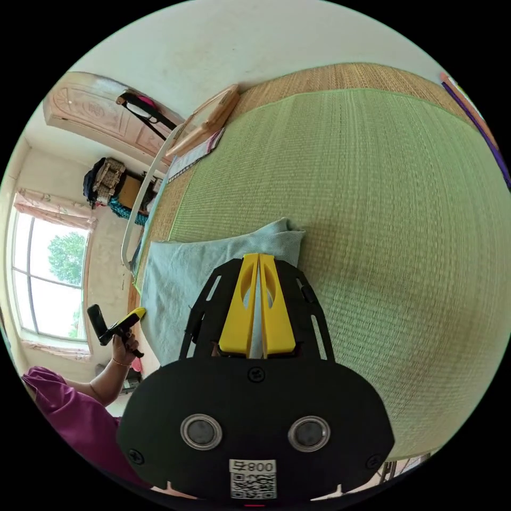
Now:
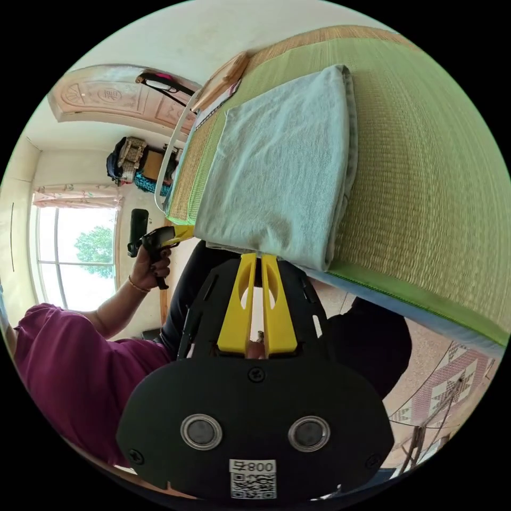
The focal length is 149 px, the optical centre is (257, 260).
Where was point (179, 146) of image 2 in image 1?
[157, 176]
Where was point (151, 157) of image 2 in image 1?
[128, 182]
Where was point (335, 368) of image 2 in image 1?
on the gripper
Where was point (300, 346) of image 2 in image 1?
on the gripper
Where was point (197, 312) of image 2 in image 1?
on the gripper
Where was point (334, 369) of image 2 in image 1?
on the gripper
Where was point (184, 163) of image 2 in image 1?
[152, 227]
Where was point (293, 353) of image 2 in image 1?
on the gripper
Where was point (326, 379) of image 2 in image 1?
on the gripper
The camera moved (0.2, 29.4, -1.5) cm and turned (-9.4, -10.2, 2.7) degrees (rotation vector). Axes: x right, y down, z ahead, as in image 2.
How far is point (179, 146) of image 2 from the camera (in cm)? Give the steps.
Match in image 1: (157, 176)
Lens distortion: too large to triangulate
Depth ≈ 161.2 cm
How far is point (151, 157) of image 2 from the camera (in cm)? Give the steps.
Match in image 1: (128, 182)
Lens distortion: too large to triangulate
Depth ≈ 156.8 cm
